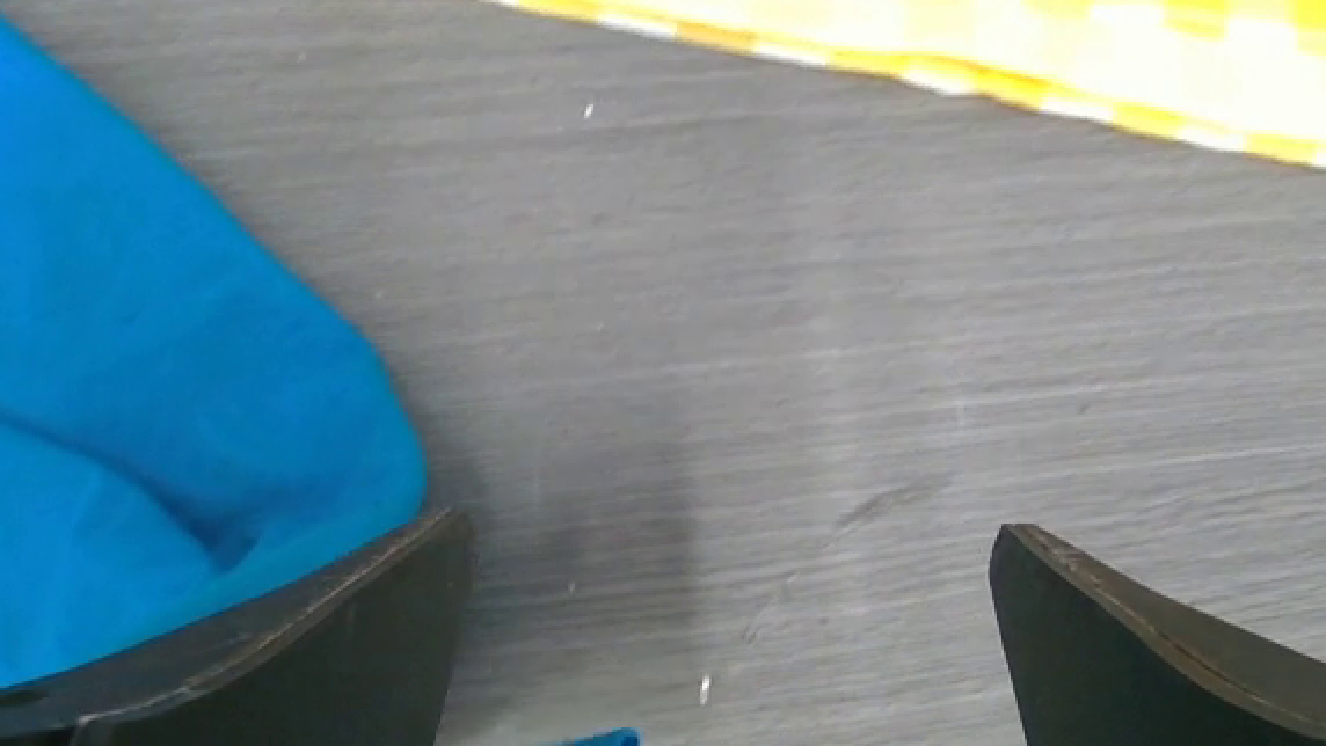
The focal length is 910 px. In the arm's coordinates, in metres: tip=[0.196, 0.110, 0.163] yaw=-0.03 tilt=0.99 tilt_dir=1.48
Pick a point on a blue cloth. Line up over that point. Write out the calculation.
Blue cloth: at (209, 439)
Where the gripper would land: (693, 555)
Offset right in the picture ≈ -0.145 m
Offset up in the picture ≈ 0.034 m
Picture right, in the arm's axes = (cos(yaw), sin(yaw)) = (cos(-0.03), sin(-0.03)) = (1.000, -0.030)
Picture up, in the arm's axes = (-sin(yaw), cos(yaw)) = (0.030, 1.000)
Move = offset right × picture right + offset up × picture up = -0.145 × (1.000, -0.030) + 0.034 × (0.030, 1.000) = (-0.144, 0.038) m
Goal = tip + move = (0.196, 0.110) + (-0.144, 0.038) = (0.052, 0.148) m
Distance to move = √((-0.144)² + 0.038²) = 0.149 m
Lined up before moving (within 0.02 m)? 0.149 ≥ 0.02, so no
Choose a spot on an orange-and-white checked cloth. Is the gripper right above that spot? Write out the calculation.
Orange-and-white checked cloth: at (1290, 26)
Where the gripper would land: (693, 555)
Offset right in the picture ≈ 0.217 m
Offset up in the picture ≈ 0.194 m
Picture right, in the arm's axes = (cos(yaw), sin(yaw)) = (cos(-0.03), sin(-0.03)) = (1.000, -0.030)
Picture up, in the arm's axes = (-sin(yaw), cos(yaw)) = (0.030, 1.000)
Move = offset right × picture right + offset up × picture up = 0.217 × (1.000, -0.030) + 0.194 × (0.030, 1.000) = (0.223, 0.187) m
Goal = tip + move = (0.196, 0.110) + (0.223, 0.187) = (0.419, 0.297) m
Distance to move = √(0.223² + 0.187²) = 0.291 m
Lined up (within 0.02 m)? 0.291 ≥ 0.02, so no
